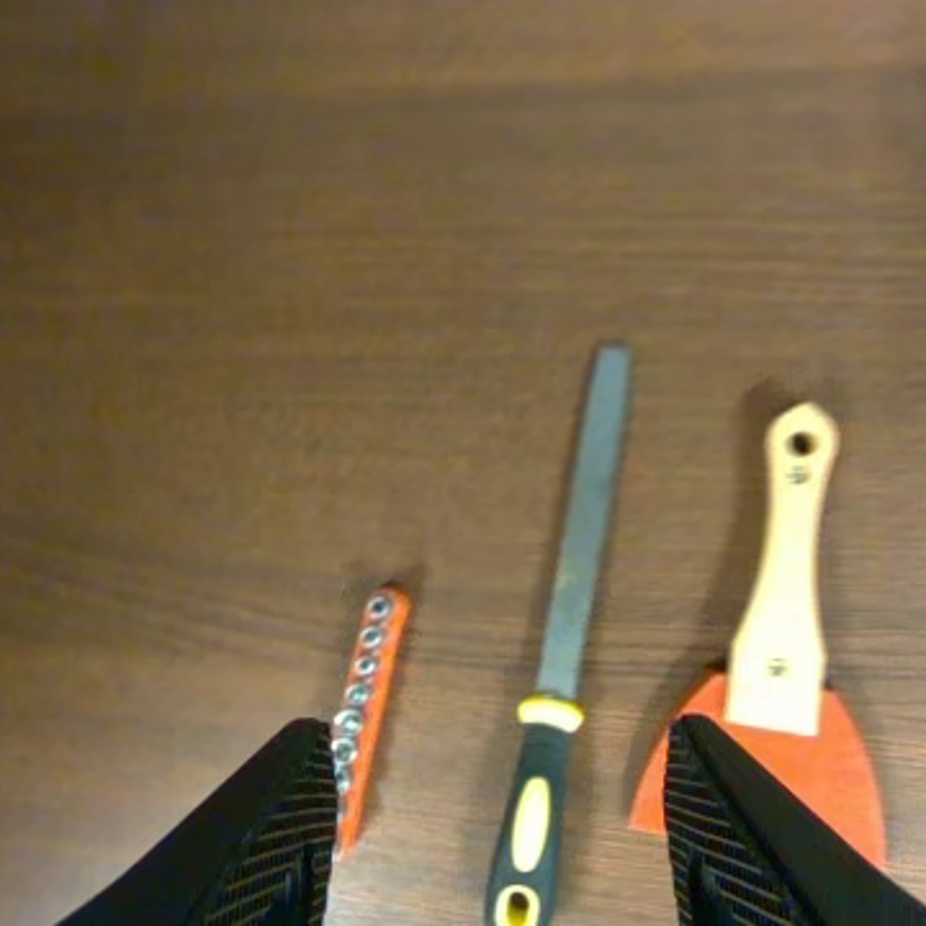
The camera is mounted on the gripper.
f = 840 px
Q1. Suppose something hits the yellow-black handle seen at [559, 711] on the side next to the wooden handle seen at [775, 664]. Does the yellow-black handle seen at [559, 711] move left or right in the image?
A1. left

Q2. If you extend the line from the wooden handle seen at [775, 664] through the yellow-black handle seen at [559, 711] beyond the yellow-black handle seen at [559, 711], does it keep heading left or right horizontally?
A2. left

